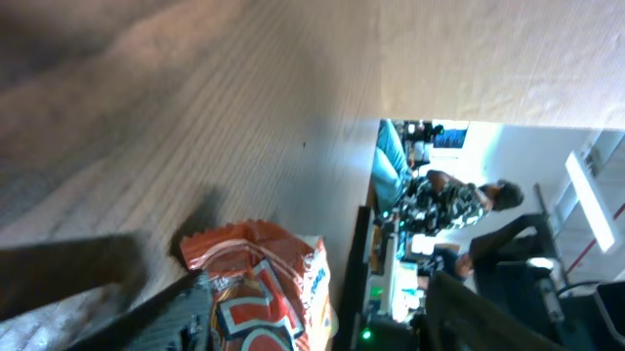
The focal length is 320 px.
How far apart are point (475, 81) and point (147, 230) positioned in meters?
0.726

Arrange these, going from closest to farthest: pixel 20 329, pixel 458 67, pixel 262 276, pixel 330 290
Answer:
pixel 20 329
pixel 262 276
pixel 330 290
pixel 458 67

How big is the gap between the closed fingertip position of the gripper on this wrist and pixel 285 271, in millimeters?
33

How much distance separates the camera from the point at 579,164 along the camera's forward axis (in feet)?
8.885

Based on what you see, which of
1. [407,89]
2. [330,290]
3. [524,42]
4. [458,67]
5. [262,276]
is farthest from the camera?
[407,89]

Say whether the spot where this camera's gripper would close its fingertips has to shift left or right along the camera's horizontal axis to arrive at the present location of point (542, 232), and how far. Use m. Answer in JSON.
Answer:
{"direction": "right", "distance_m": 0.172}

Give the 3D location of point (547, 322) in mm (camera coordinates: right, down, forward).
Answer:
(178, 112, 240)

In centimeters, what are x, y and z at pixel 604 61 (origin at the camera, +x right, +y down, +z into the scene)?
(53.2, -21.0, 57.8)

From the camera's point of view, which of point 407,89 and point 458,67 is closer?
point 458,67

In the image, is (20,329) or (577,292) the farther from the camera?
(577,292)

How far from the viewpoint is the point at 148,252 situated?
91 millimetres

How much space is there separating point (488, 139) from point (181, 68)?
3.064 m

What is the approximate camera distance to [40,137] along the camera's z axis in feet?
0.201

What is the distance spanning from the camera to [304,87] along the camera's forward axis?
214 mm

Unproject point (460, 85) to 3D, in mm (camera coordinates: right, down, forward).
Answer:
(314, -196, 681)

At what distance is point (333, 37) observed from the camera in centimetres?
28.2

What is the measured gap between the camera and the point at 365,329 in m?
0.392

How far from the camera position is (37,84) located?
6.0cm

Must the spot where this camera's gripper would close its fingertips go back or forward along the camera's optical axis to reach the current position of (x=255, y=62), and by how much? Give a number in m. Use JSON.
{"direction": "forward", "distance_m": 0.049}

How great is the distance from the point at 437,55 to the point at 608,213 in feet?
9.636

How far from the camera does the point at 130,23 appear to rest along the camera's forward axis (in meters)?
0.079

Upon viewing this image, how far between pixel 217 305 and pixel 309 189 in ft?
0.466

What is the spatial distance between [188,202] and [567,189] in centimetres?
368.6

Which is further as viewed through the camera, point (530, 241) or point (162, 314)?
point (530, 241)

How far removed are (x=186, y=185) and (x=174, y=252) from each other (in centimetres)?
2.2

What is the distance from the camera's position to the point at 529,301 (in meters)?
0.254

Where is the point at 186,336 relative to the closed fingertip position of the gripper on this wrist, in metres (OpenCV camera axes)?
(-0.034, 0.010, -0.010)
